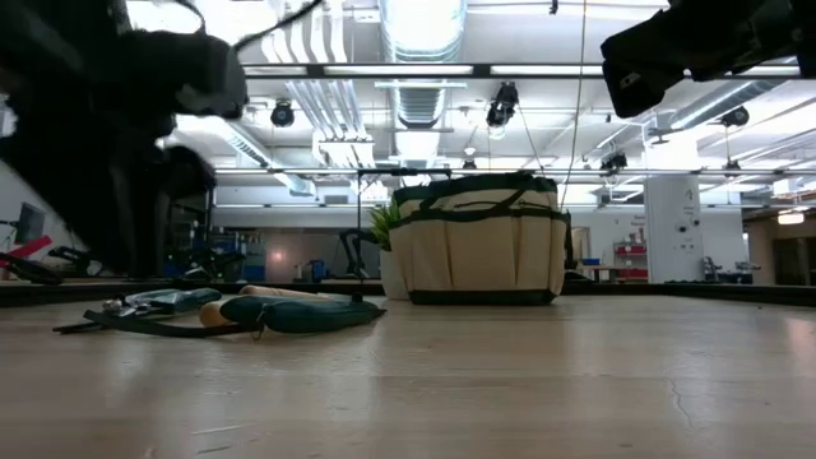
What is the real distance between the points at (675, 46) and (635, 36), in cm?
2.8
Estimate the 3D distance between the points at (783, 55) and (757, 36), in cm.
6.0
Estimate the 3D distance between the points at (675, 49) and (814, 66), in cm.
16.6
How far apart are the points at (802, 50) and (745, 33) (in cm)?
9.9
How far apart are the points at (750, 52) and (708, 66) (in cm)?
2.8
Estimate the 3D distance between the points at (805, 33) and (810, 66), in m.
0.056
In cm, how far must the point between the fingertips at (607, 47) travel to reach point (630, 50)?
1.5
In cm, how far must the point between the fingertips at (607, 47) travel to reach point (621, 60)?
1.6
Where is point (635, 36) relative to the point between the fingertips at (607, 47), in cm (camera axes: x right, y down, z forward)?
1.7, -0.6, -0.6
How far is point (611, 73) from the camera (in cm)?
40.5
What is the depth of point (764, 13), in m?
0.298
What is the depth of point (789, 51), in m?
0.329
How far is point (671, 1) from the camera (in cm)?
34.8
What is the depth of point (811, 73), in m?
0.354
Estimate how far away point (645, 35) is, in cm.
29.5
